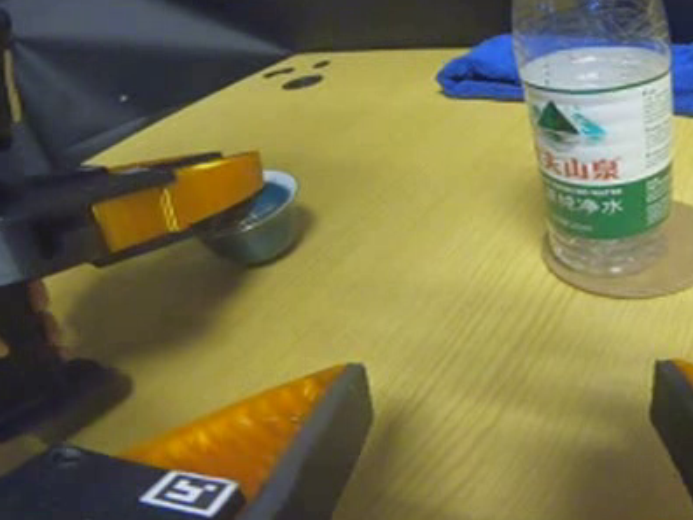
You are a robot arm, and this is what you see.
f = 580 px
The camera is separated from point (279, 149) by 50.1 centimeters.
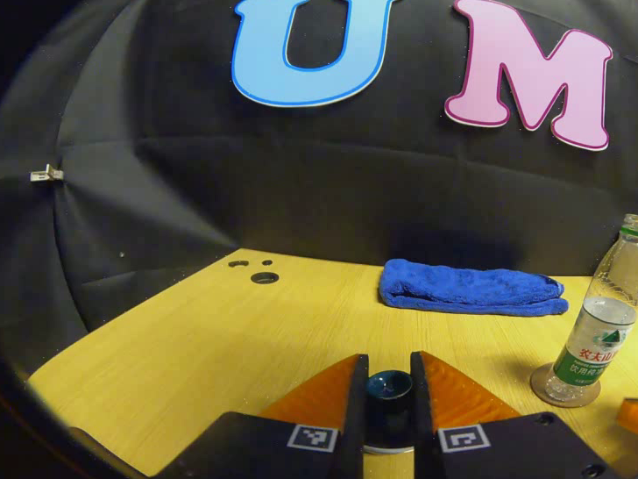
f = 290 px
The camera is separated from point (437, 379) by 10.4 centimeters.
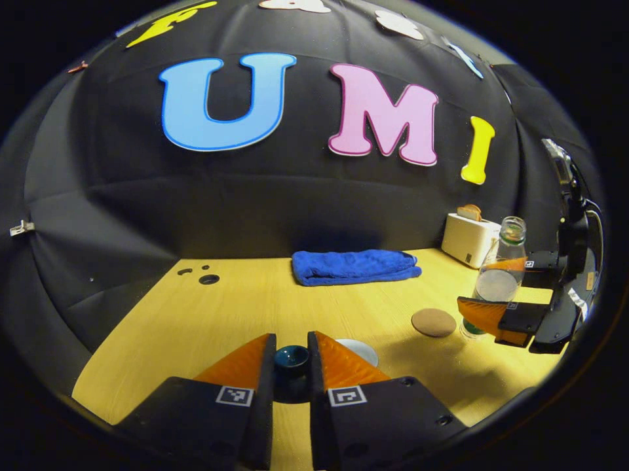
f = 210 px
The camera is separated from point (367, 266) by 55.3 centimeters.
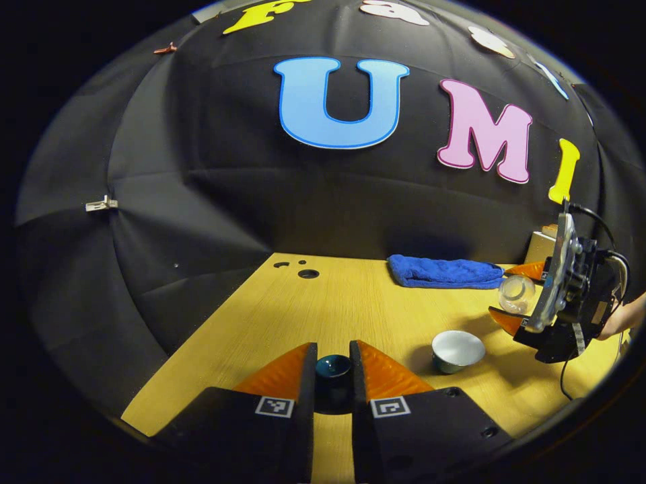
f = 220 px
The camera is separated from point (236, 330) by 31.1 centimeters.
